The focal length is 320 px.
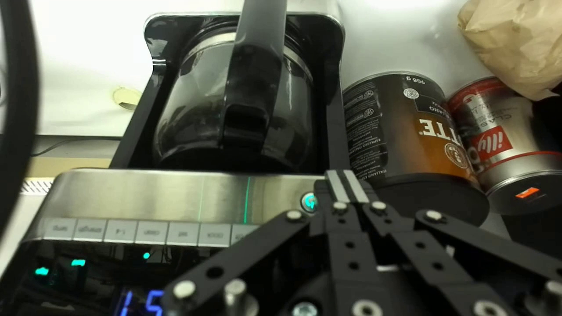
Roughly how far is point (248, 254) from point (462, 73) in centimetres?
40.7

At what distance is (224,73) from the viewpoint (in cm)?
26.8

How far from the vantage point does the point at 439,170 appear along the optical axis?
0.312 meters

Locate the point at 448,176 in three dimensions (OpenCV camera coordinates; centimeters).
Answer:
(16.1, 1.7, 31.0)

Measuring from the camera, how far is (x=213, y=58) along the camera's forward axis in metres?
0.284

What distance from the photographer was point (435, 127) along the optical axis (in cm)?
34.9

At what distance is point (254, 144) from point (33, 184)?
2.186 ft

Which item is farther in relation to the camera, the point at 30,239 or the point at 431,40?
the point at 431,40

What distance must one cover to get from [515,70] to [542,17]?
2.33 inches

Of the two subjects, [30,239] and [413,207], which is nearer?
[30,239]

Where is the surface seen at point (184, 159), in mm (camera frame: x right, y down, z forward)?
(-73, 0, 241)

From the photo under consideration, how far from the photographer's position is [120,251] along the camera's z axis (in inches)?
6.55

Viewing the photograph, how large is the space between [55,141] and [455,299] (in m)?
0.883

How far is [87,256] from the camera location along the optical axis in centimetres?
16.8

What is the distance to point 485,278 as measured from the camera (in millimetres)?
105

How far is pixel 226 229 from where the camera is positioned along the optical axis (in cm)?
17.0

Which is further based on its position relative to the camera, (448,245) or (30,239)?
(30,239)

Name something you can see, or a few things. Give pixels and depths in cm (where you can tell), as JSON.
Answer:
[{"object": "glossy glass carafe", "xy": [202, 105]}, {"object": "coffee machine", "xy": [153, 193], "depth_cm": 18.6}]
